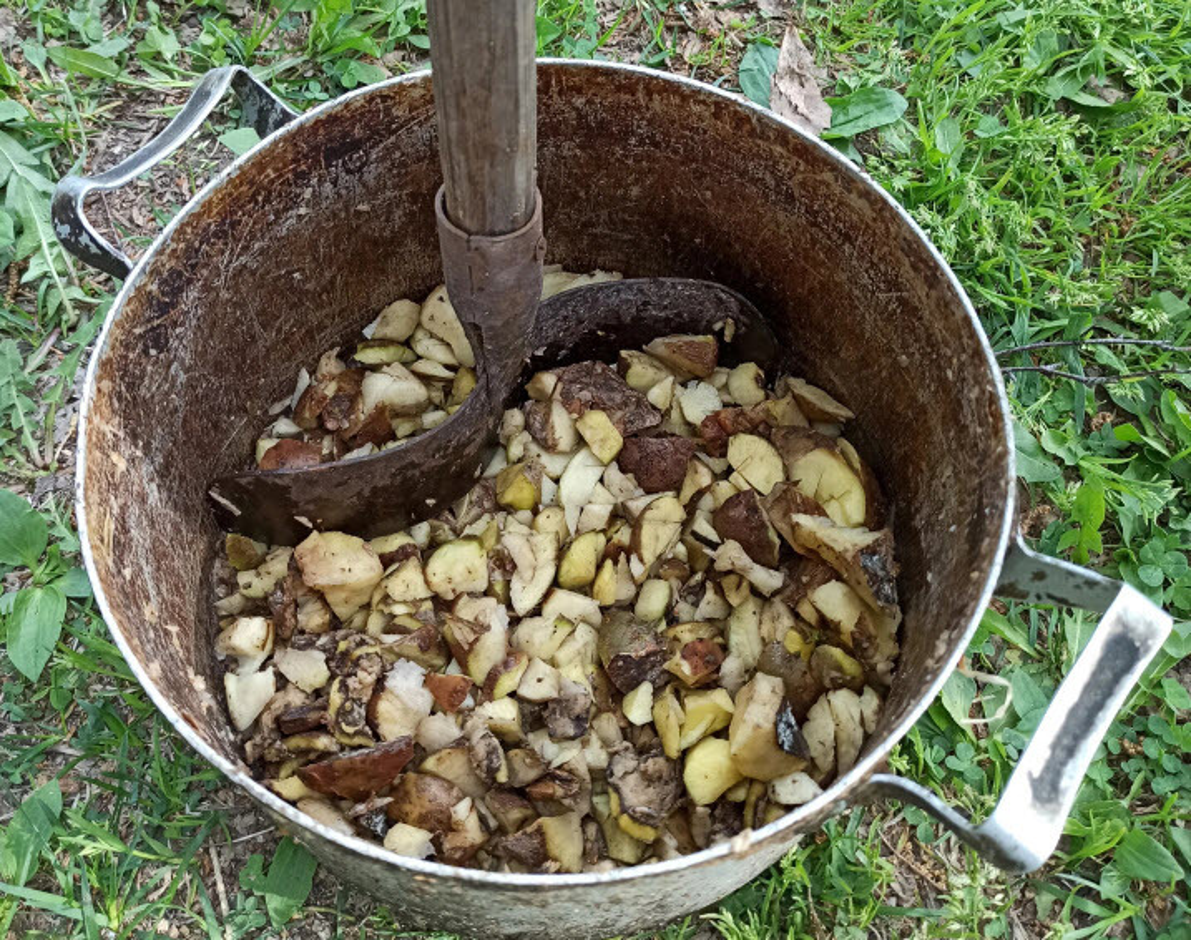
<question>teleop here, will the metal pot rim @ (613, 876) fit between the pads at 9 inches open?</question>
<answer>No</answer>
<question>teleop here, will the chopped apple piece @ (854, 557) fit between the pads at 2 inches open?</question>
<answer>Yes</answer>
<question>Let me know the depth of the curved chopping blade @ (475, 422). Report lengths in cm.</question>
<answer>Around 74.5 centimetres</answer>
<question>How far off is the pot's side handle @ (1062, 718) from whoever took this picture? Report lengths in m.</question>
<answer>Around 0.551 metres</answer>
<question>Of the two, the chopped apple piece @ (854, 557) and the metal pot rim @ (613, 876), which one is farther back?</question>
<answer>The chopped apple piece</answer>
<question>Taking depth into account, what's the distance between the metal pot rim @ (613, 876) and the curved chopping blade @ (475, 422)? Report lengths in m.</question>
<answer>Around 0.270 metres</answer>
